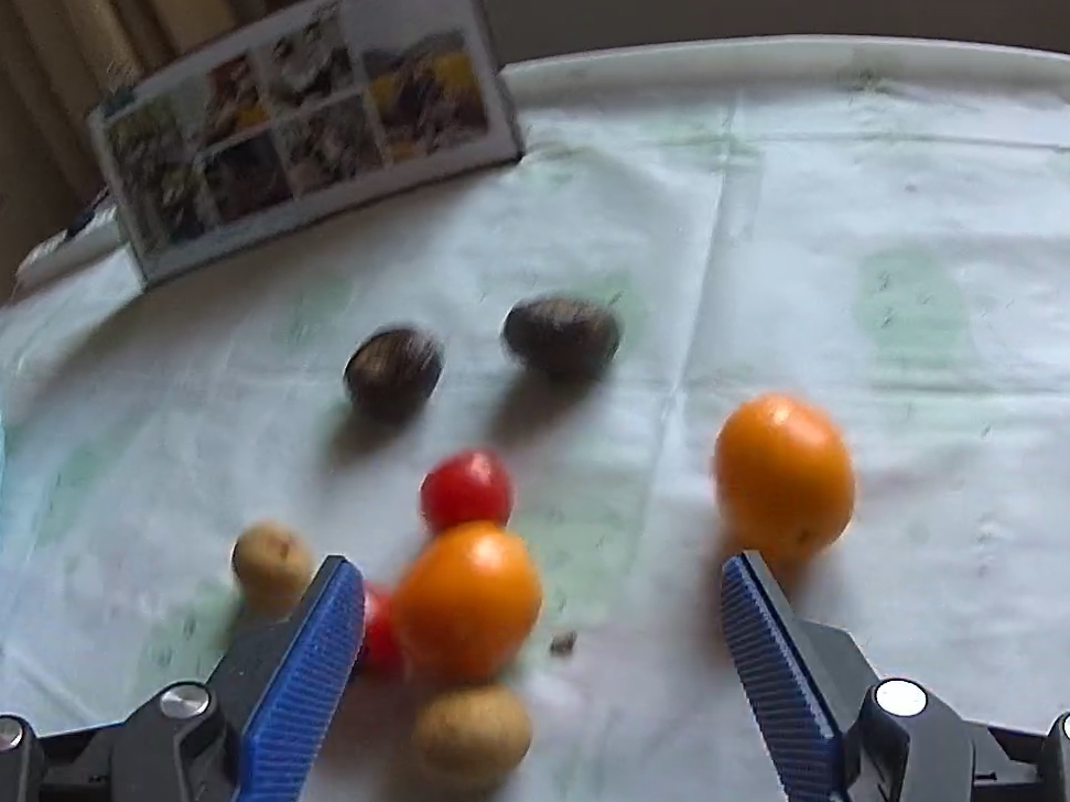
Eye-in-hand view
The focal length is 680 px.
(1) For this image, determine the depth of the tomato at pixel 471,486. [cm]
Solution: Roughly 19.1 centimetres from the viewpoint.
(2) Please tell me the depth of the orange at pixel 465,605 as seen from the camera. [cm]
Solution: The camera is 15.0 centimetres from the orange at pixel 465,605.
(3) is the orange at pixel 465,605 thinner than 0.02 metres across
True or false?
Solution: false
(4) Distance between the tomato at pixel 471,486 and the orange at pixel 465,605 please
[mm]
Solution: Straight line: 46 millimetres.
